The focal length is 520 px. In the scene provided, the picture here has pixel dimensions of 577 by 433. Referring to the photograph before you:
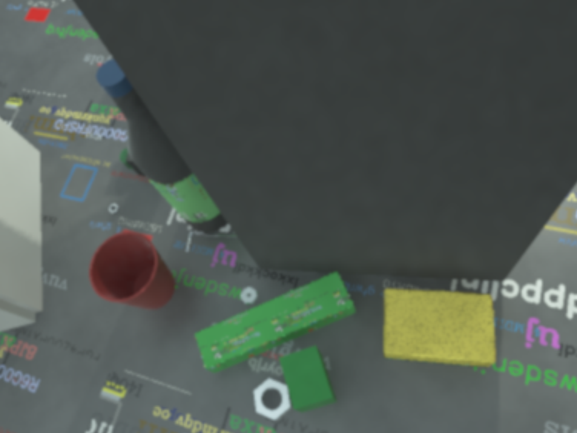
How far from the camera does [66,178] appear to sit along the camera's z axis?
78.6 centimetres

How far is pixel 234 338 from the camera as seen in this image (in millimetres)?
611

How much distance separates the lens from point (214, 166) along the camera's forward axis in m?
0.419

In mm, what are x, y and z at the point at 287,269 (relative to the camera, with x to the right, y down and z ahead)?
(-2, 67, 668)

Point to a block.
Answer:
(307, 380)

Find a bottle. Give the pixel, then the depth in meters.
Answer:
(158, 154), 0.529 meters

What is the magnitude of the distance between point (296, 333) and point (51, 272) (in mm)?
370

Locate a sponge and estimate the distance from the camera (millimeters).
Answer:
[439, 327], 581 millimeters

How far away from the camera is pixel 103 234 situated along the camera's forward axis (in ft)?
2.419

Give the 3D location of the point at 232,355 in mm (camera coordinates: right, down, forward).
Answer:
(-65, 161, 604)

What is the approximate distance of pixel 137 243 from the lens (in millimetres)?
642

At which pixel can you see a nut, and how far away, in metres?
(261, 398), 0.600 metres

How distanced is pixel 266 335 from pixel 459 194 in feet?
0.941

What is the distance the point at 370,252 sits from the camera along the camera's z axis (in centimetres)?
57.7

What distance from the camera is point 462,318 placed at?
581 mm

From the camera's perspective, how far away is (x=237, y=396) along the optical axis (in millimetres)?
622
